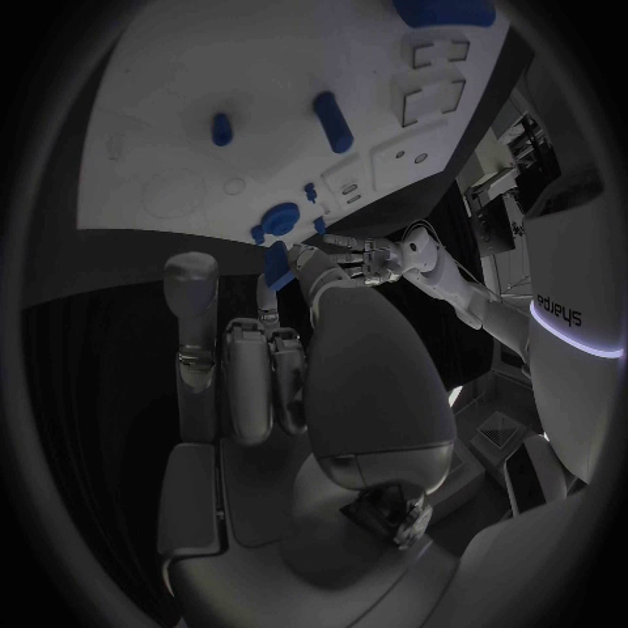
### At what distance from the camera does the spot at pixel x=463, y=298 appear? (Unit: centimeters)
42.1

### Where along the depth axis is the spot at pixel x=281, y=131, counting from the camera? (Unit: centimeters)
10.7

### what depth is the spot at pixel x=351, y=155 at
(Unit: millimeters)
176

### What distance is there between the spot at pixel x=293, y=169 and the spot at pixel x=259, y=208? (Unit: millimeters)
69

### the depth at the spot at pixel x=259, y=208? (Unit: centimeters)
21.6

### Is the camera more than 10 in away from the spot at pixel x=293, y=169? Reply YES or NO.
NO

